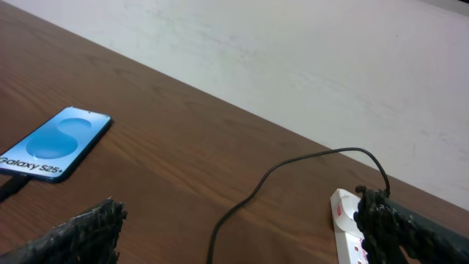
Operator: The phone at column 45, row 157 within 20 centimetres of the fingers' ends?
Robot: no
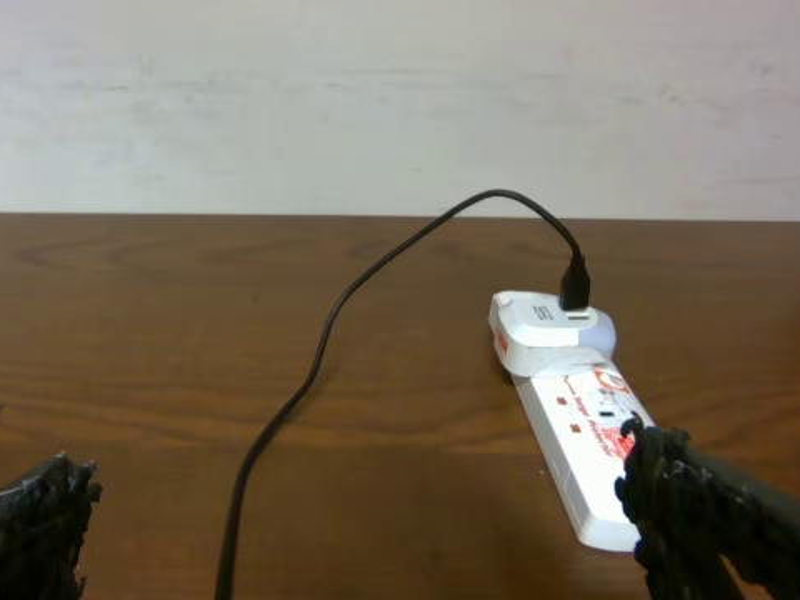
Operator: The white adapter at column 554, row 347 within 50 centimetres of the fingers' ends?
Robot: yes
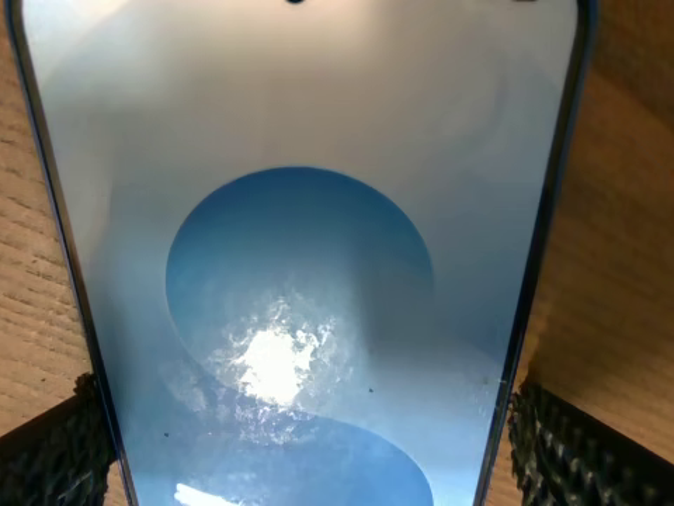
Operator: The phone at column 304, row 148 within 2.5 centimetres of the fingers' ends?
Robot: no
